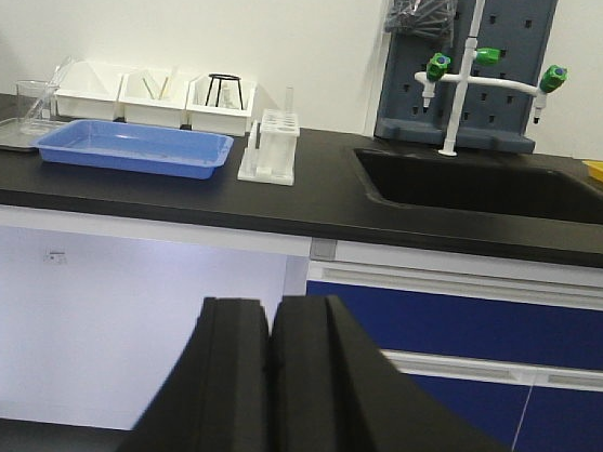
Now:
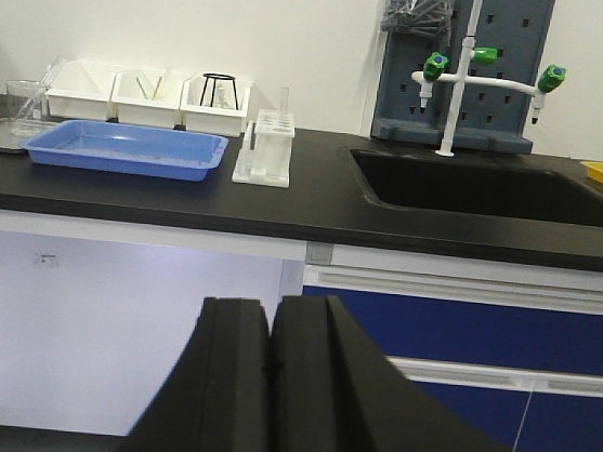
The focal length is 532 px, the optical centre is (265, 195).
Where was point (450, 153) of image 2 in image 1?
[453, 152]
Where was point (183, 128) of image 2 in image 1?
[189, 127]
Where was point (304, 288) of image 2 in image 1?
[308, 283]
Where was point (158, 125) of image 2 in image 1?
[165, 125]
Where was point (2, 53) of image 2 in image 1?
[11, 54]
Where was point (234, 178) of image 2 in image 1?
[239, 176]
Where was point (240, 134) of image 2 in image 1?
[246, 133]
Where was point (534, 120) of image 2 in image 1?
[536, 120]
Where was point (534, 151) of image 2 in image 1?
[536, 151]
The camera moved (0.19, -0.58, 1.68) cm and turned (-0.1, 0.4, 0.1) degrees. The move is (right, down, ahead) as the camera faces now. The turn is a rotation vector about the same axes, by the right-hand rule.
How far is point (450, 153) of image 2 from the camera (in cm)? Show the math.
In image 1: (453, 152)
Lens distortion: small
Corrected for the turn = (453, 152) rotated by (0.1, -0.4, -0.1) degrees = (449, 151)
Disparity in y = 151 - 153 = -2 px, too small to triangulate
Estimated depth ≈ 131.8 cm
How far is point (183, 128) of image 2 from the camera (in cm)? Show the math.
In image 1: (189, 127)
Lens distortion: small
Corrected for the turn = (189, 127) rotated by (0.1, -0.4, -0.1) degrees = (185, 126)
Disparity in x = 185 - 183 = 2 px, too small to triangulate
Estimated depth ≈ 128.3 cm
